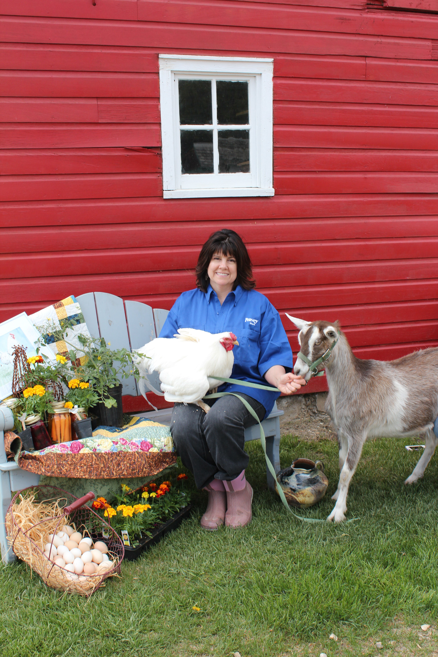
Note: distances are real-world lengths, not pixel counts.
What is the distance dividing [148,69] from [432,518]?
372 cm

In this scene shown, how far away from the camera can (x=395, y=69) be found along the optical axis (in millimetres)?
4293

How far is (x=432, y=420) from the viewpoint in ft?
9.71

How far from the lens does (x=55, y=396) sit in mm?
2793

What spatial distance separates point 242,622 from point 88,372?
157 centimetres

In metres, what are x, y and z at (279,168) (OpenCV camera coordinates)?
(0.52, -1.38, 4.12)

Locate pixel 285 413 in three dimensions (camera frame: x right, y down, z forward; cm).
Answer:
(63, 81, 456)

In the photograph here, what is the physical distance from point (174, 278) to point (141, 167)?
922 mm

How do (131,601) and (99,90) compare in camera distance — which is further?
(99,90)

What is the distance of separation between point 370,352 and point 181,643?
3284mm

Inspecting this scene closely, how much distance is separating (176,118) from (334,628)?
359 cm

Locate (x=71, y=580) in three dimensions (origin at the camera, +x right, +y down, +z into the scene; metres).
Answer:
(-0.69, 1.18, 2.22)

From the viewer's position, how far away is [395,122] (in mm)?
4375

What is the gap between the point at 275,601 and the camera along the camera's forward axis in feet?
7.14

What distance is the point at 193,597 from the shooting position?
7.41 feet

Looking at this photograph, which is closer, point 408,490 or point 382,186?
point 408,490

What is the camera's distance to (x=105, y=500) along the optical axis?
269 centimetres

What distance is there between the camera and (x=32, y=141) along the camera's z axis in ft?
11.7

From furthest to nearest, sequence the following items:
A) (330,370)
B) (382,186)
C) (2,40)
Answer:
(382,186) → (2,40) → (330,370)

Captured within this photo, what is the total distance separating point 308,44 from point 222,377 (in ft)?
10.1

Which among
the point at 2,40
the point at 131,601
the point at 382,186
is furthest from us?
the point at 382,186

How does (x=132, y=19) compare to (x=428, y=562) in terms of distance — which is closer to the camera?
(x=428, y=562)

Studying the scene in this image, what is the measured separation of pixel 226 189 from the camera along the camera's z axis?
4.01 meters
